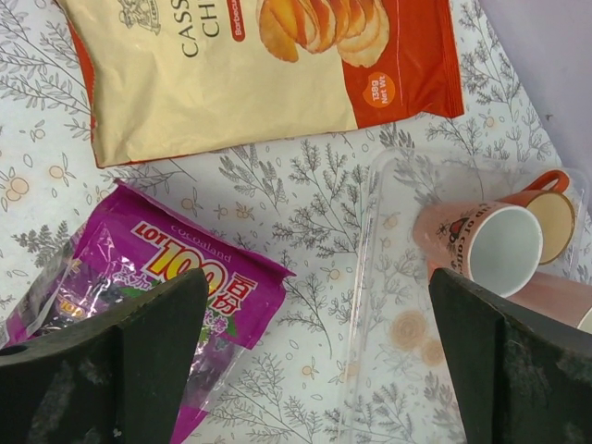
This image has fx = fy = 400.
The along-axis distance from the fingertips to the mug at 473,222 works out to 100 mm.
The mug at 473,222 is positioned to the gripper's right.
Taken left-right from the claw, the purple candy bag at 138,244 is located 103 mm left.
